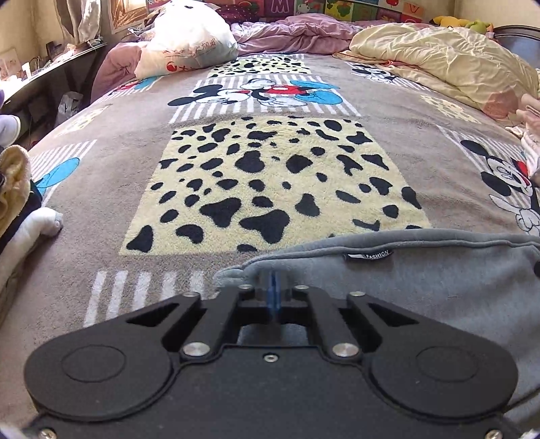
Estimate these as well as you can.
Input: Is the spot at pixel (378, 413) or is the spot at pixel (373, 19) the farther one from the camera?
Output: The spot at pixel (373, 19).
Input: As seen in the photo, which lies farther from the camera: the spot at pixel (419, 59) or the spot at pixel (420, 338)?
Output: The spot at pixel (419, 59).
Input: Work out which of the spot at pixel (88, 391) and the spot at pixel (326, 14) is closer to the camera.
Output: The spot at pixel (88, 391).
Input: How far into the scene is the spot at pixel (423, 362), counting from the camera (centimeters)? A rough figure will do. Write numbers in words.
Output: Five centimetres.
